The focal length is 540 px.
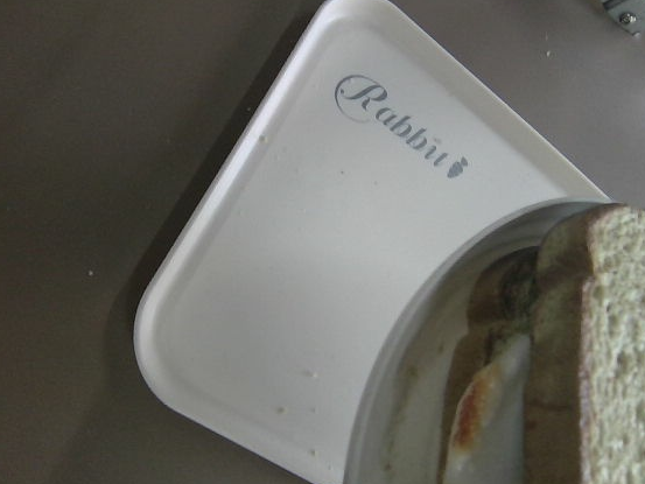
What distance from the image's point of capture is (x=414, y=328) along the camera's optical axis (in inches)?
7.44

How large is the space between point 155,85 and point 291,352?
0.133 metres

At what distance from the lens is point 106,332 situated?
21.5 centimetres

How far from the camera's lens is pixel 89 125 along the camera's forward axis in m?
0.221

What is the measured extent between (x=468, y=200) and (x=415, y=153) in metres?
0.041

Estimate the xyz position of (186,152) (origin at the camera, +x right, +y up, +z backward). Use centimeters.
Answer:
(-6.0, 4.0, -23.8)

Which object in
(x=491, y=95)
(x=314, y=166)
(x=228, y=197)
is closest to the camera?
(x=228, y=197)

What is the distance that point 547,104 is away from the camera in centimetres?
34.5

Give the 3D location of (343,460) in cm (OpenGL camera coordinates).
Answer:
(1.0, -10.0, -25.2)

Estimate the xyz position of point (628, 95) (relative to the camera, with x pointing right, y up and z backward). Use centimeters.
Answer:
(21.3, 10.3, -38.2)

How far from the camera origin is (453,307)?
0.191m

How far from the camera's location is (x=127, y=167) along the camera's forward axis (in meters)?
0.226

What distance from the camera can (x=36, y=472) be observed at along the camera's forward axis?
19.9 cm

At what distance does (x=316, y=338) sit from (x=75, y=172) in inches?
5.02

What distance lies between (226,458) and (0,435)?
3.44 inches

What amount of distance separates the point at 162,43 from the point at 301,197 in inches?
3.67

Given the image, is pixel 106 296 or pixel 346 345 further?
pixel 346 345

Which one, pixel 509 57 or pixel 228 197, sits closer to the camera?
pixel 228 197

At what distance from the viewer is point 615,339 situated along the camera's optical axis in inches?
5.93

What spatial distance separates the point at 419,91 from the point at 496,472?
20.4 centimetres

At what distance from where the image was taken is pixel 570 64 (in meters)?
0.359

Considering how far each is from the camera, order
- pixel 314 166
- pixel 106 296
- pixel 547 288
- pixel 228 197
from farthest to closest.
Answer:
pixel 314 166, pixel 228 197, pixel 106 296, pixel 547 288

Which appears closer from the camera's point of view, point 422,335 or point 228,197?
point 422,335
